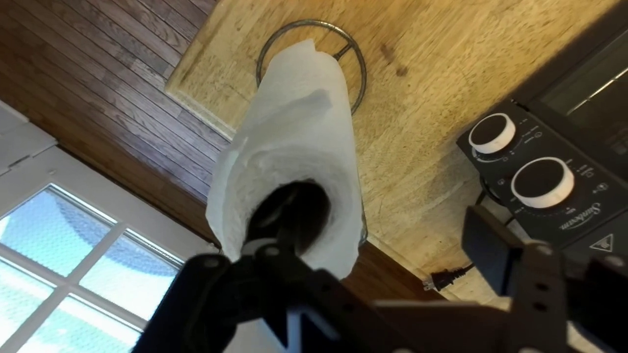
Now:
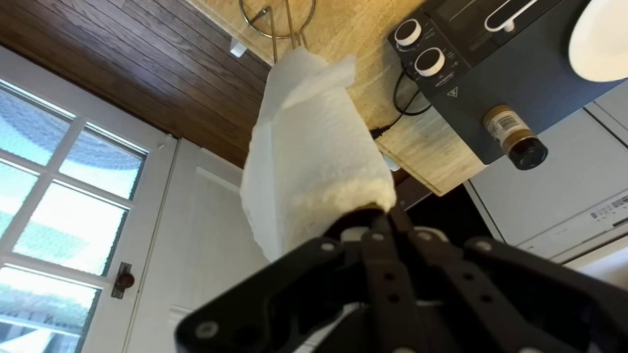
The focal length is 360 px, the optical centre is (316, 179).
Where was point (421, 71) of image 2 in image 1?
[525, 199]
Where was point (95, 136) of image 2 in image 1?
[134, 242]
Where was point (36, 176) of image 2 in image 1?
[52, 288]
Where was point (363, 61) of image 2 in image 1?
[419, 175]
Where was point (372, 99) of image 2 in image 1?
[435, 229]
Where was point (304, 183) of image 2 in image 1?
out of view
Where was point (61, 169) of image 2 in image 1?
[81, 281]
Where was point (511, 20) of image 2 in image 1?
out of view
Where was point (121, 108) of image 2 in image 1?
[167, 214]
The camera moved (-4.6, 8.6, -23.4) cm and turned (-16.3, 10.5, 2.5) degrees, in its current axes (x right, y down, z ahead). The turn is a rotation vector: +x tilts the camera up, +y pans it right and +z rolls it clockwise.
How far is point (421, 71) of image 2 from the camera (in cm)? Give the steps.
In image 1: (525, 199)
Lens distortion: small
Without the rotation = (525, 199) rotated by (16.3, -10.5, -2.5) degrees = (447, 90)
Shift in x = 447 - 421 = 26 px
Pixels from centre = 447 - 316 = 131 px
Depth = (focal length * move right - pixels from centre * move ahead) / shift = (360 * (-4.6) - 131 * (-23.4)) / 26 = (-1656 - (-3065.4)) / 26 = 1409.4 / 26 = 54.2 cm
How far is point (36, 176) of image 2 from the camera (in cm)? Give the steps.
In image 1: (52, 288)
Lens distortion: small
Without the rotation = (52, 288) rotated by (16.3, -10.5, -2.5) degrees = (-44, 205)
Shift in x = -44 - 36 = -80 px
Pixels from centre = -44 - 316 = -360 px
Depth = (focal length * move right - pixels from centre * move ahead) / shift = (360 * (-4.6) - (-360) * (-23.4)) / (-80) = (-1656 - 8424) / (-80) = -10080 / (-80) = 126.0 cm
